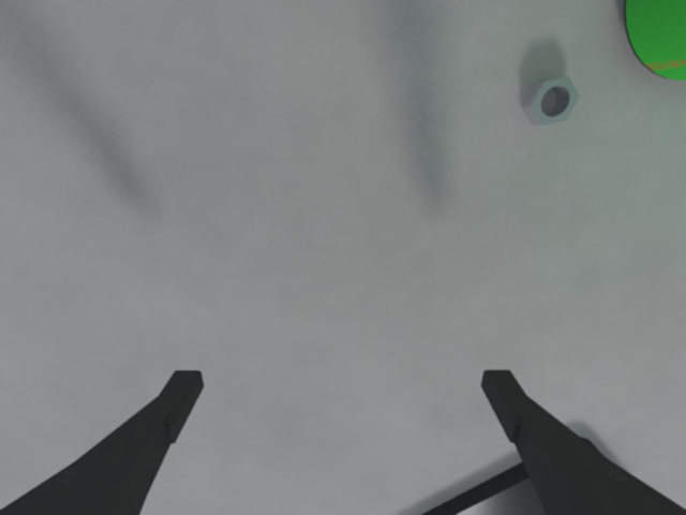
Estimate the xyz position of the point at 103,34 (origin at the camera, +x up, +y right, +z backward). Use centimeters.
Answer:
(6.8, -7.3, -10.2)

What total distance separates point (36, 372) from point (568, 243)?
9.35 inches

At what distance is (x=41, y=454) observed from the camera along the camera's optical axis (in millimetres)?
177

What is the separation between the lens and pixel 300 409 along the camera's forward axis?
16.6 cm

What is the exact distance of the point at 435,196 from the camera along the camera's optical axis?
0.124 m

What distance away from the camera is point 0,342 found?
0.485 ft

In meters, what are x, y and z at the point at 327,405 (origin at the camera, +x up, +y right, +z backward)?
(-0.072, -0.008, -0.165)

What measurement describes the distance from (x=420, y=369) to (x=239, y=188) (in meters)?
0.112

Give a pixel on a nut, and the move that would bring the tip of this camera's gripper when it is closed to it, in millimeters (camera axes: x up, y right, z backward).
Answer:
[561, 106], offset (90, 71, 6)

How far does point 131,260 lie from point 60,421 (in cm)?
10.4

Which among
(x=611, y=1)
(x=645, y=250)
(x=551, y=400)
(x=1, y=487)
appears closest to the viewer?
(x=611, y=1)

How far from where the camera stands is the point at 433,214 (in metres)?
0.126

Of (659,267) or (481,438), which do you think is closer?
(659,267)

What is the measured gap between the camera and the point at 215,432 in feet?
0.564

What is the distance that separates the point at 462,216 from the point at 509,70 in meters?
0.049

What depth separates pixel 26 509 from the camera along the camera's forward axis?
6.7 cm

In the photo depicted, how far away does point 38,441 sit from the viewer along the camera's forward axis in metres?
0.173

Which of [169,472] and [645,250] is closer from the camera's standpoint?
[645,250]
